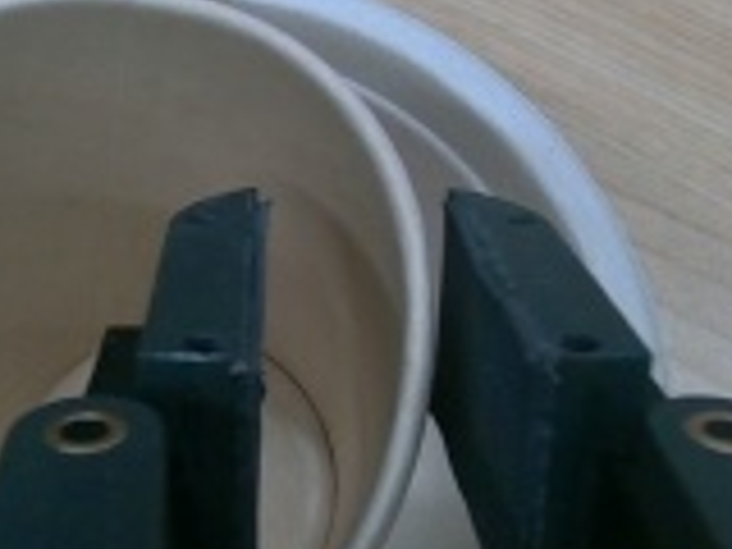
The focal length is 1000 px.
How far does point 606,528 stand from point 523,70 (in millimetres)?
136

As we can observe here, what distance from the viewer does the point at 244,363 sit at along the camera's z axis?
0.07m

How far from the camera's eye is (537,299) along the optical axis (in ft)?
0.28

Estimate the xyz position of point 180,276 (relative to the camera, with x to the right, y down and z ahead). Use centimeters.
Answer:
(-1.6, 0.0, 8.5)

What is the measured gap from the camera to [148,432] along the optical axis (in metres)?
0.07

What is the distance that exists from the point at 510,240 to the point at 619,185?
0.339 ft

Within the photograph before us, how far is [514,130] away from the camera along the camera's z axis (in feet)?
0.43

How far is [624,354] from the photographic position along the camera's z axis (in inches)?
3.03

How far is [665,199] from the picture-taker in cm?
19.1

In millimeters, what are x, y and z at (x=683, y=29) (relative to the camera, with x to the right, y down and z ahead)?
(64, -50, 205)

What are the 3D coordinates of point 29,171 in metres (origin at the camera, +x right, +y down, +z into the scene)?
(-0.042, -0.013, 0.119)

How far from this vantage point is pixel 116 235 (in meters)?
0.14

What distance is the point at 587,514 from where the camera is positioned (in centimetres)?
8.1

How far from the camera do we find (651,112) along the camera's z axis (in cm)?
19.8

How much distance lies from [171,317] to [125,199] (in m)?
0.06

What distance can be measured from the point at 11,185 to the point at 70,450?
61 millimetres

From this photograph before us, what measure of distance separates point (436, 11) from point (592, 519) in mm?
146
